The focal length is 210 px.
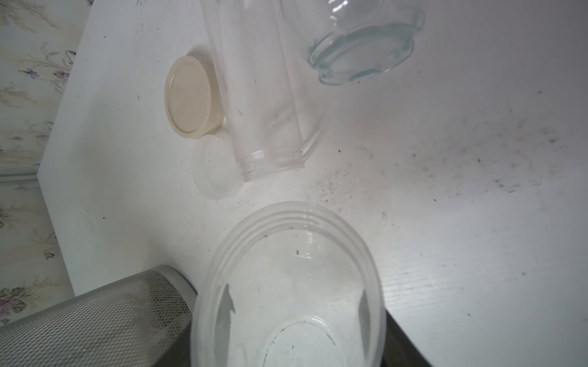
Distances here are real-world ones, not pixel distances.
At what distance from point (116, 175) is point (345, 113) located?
41.4cm

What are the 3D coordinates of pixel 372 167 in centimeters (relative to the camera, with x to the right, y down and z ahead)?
(5.8, -1.0, 15.5)

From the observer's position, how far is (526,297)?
0.399 ft

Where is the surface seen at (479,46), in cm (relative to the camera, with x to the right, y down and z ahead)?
(10.6, -7.3, 11.8)

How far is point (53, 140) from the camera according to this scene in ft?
1.657

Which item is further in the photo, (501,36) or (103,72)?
(103,72)

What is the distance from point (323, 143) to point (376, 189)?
0.177 feet

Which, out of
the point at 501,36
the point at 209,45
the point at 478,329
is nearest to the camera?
the point at 501,36

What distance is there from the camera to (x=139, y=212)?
0.341 m

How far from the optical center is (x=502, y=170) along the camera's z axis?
120mm

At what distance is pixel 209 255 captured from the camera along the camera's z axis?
0.264 metres

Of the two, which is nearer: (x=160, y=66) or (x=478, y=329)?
(x=478, y=329)

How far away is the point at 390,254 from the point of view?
6.14 inches

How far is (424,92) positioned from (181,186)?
0.282m

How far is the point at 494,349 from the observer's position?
0.433ft

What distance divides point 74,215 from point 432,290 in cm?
72.9

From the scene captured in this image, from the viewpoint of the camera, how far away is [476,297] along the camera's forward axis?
0.133 metres

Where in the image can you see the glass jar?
(365, 54)
